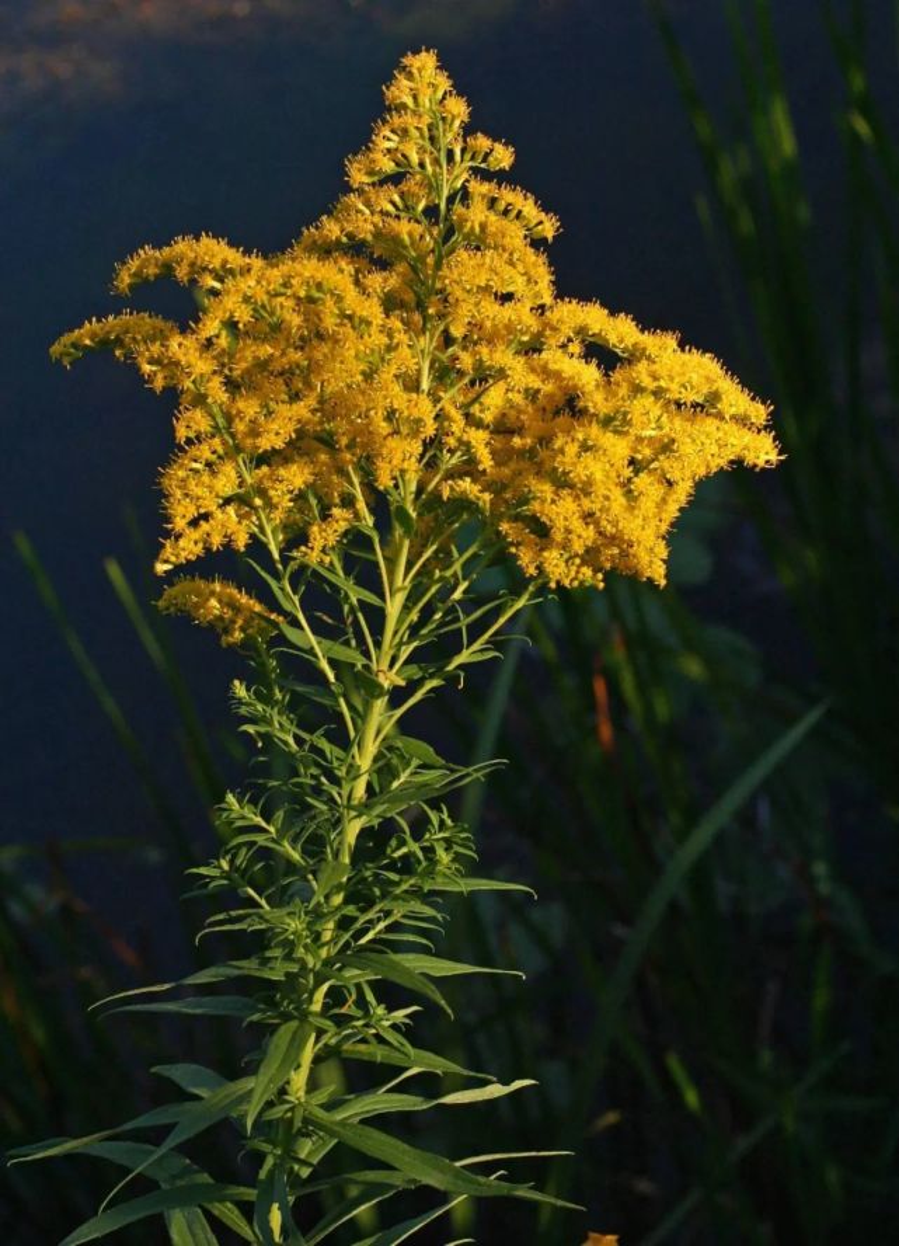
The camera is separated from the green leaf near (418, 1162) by 60.7 cm.
